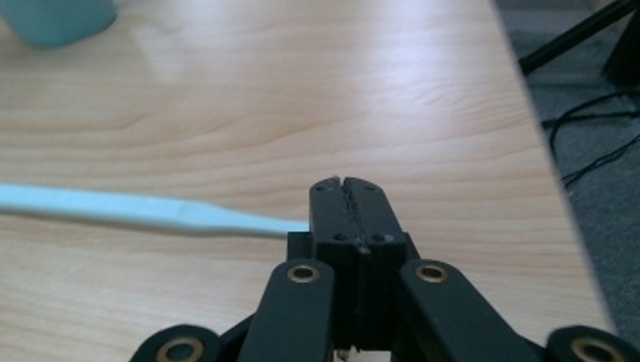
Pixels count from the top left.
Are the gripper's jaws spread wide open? No, the jaws are closed together.
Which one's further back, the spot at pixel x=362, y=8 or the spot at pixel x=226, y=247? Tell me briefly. The spot at pixel x=362, y=8, I'd say.
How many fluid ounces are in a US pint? There are 16 US fluid ounces in a US pint.
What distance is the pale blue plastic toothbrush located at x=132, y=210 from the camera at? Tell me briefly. Maybe 165 mm.
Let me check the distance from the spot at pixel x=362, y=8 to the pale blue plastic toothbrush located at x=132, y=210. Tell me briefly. Looks like 209 mm.
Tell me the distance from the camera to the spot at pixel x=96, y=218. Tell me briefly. 165 mm from the camera.
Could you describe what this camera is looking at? A black gripper with closed jaws reaches over a light wood-grain table, where a long pale blue object with a narrowing end lies beside it. Part of a teal object shows at the top left. Past the table's right edge there is a grey floor with dark cables.
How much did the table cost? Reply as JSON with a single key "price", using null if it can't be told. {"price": null}
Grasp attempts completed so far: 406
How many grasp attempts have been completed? 406 grasp attempts
